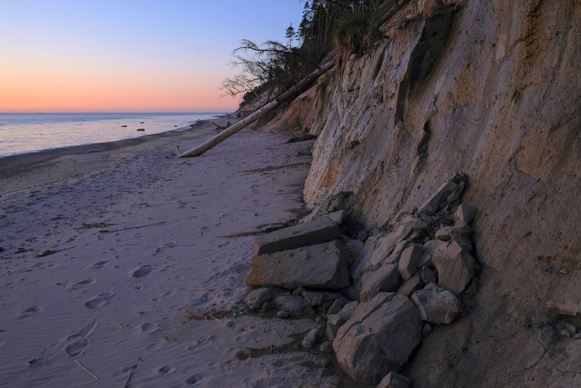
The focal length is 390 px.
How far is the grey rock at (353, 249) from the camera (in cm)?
441.0
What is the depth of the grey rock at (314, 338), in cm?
325.6
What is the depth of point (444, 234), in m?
3.34
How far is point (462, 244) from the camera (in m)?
3.15
